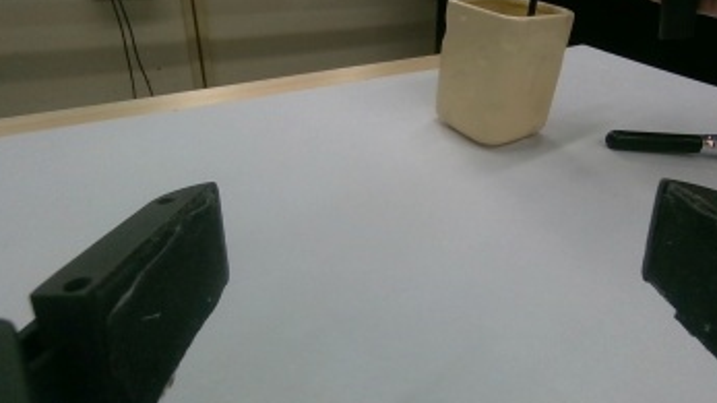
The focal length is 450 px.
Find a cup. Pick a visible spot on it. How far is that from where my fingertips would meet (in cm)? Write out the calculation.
Where the fingertips would meet: at (429, 199), depth ≈ 11.4 cm
Cup: at (505, 46), depth ≈ 33.0 cm
Forward = object depth - fingertip depth = 33.0 - 11.4 = 21.6 cm
Right of the fingertips ≈ 7.4 cm
Down from the fingertips ≈ -9.9 cm
Straight-line distance = √(forward² + right² + down²) = √(21.6² + 7.4² + (-9.9)²) = 24.9 cm
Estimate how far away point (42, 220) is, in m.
0.263
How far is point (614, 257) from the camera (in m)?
0.269
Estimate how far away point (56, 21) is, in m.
1.167
